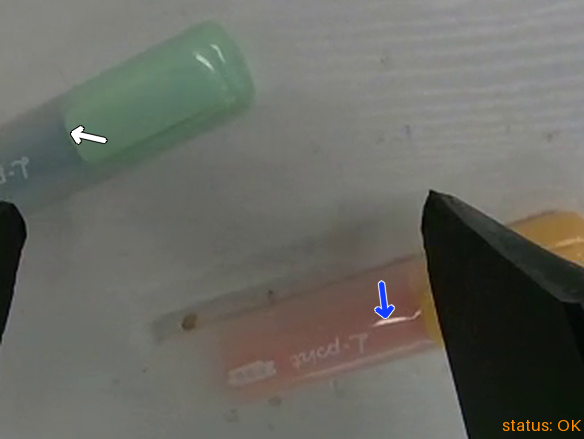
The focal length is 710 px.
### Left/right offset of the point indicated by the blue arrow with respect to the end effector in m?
right 0.041

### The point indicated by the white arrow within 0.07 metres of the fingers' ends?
yes

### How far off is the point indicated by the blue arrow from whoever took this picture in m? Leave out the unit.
0.179

